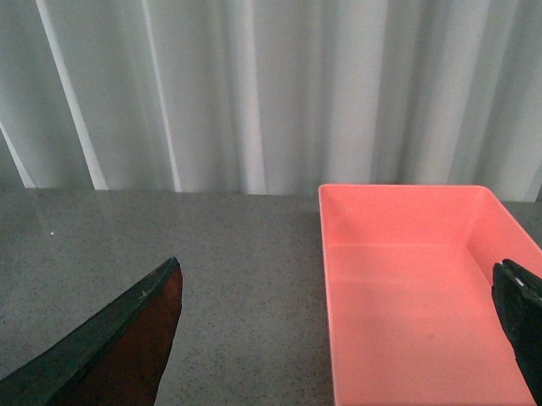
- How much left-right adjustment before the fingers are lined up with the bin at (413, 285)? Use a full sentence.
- The sideways correction needed to align the end effector with the bin at (413, 285) is 14.5 cm to the right.
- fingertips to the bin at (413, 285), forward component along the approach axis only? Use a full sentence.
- Moving straight along its axis, the tool tip reaches the level of the bin at (413, 285) after 29.6 cm.
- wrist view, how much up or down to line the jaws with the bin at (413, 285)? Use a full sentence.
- The up/down offset of the bin at (413, 285) from the tool axis, in the end effector's frame, is 30.2 cm down.
